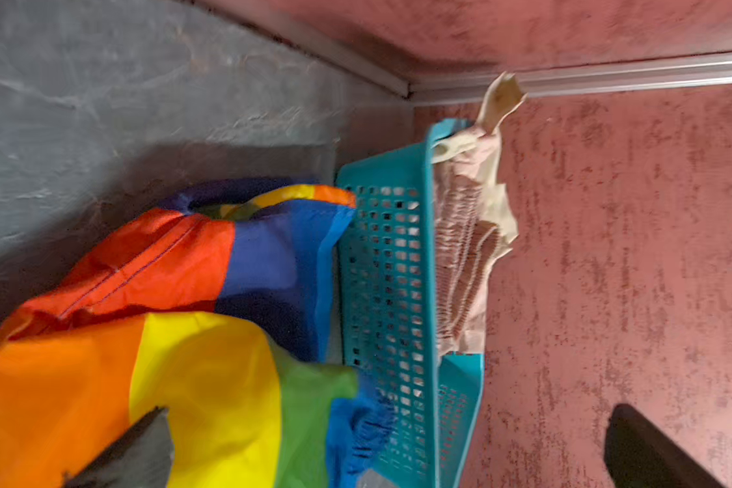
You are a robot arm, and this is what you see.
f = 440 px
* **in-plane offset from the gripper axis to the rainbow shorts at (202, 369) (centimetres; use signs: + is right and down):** [-9, 9]
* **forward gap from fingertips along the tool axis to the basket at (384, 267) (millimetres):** 264
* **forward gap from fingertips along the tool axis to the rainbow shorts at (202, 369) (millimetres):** 98
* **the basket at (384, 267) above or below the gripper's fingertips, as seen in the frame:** above
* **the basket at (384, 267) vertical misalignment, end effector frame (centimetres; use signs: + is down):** 16
